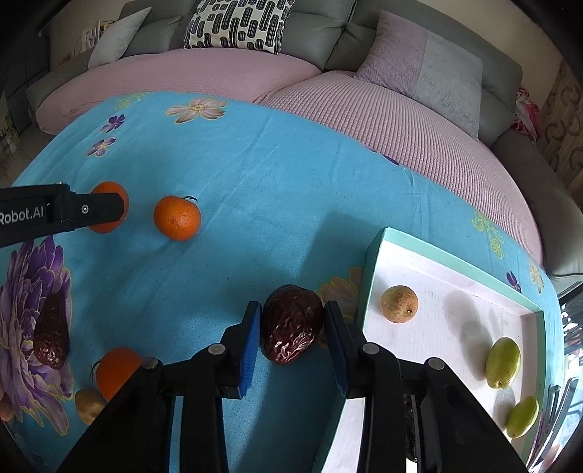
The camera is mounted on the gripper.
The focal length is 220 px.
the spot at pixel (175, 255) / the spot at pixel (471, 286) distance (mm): 254
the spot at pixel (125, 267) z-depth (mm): 129
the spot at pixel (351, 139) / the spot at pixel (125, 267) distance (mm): 274
